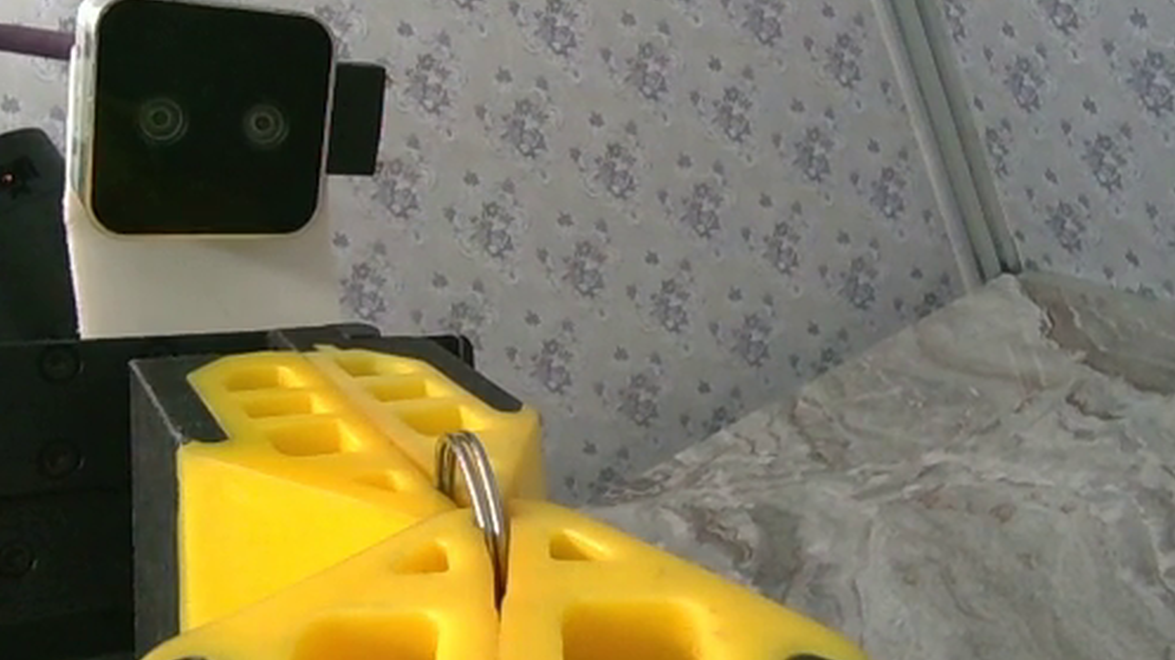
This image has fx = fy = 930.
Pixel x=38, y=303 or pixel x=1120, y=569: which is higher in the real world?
It's pixel x=38, y=303.
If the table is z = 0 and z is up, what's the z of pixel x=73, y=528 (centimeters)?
It's 34.5 cm up.
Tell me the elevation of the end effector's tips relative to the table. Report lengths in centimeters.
The drop is 34.3 cm.
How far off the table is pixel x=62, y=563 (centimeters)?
It's 34.1 cm up.
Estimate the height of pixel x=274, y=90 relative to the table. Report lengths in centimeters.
It's 39.5 cm up.
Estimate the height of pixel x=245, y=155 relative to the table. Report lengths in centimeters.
It's 38.7 cm up.
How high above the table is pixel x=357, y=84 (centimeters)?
Its height is 39.0 cm.
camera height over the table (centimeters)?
The camera is at 39.4 cm.
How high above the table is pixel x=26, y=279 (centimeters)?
It's 37.9 cm up.
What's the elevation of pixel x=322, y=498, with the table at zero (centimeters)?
Its height is 35.3 cm.
